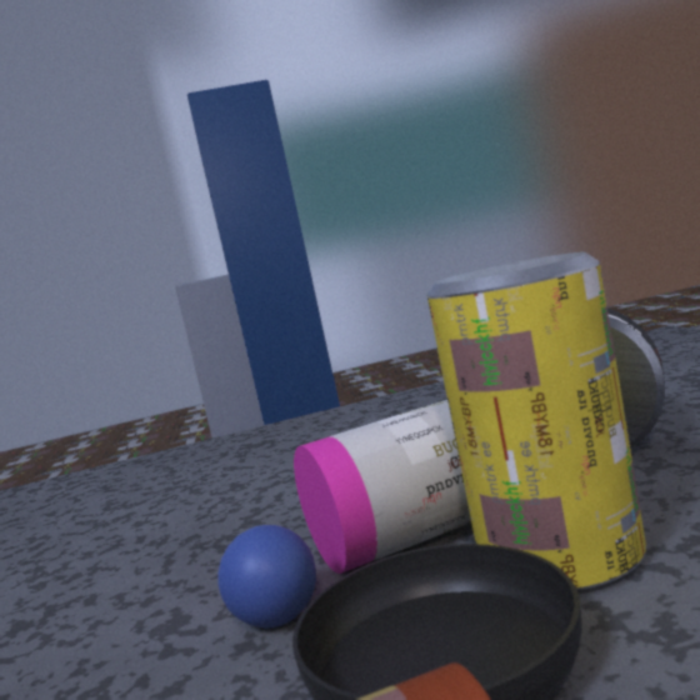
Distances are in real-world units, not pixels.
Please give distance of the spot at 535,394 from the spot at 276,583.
12.0 cm.

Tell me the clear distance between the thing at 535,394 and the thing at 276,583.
6.6 cm.

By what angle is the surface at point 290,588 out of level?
90 degrees.

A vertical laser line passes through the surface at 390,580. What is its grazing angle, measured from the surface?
15 degrees.

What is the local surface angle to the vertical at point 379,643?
90 degrees.

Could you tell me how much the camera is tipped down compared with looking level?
7 degrees.

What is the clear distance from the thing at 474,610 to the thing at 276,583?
1.5 cm.

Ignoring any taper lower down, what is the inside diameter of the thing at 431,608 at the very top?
9.0 cm.

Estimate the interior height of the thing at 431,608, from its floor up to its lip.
1.6 cm.

